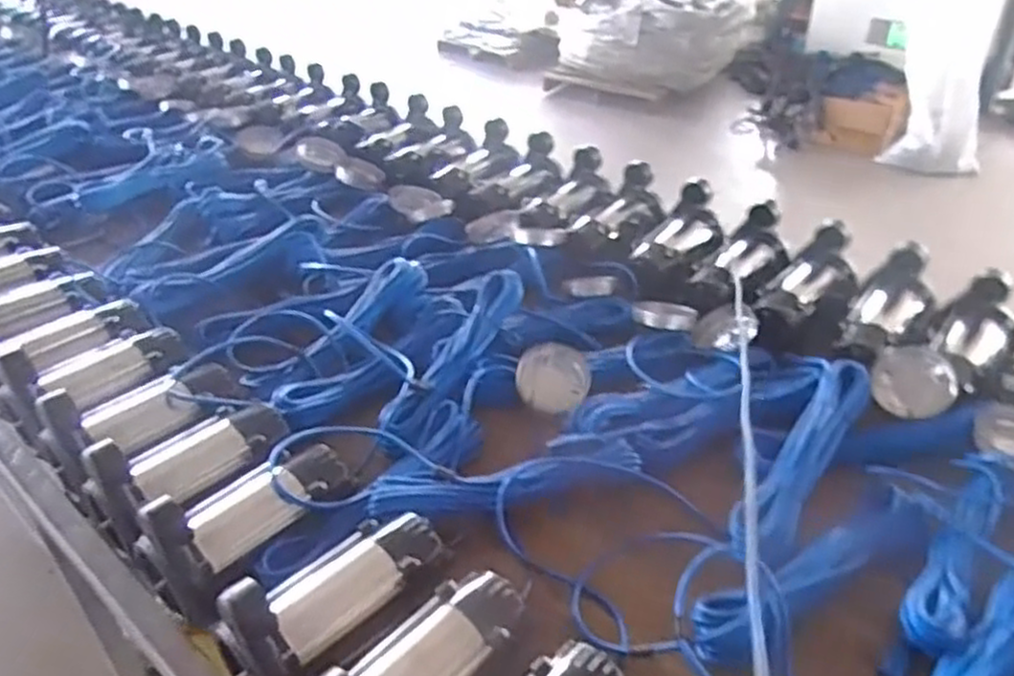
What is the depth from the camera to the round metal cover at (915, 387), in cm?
107.4
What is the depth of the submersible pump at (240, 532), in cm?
87.2
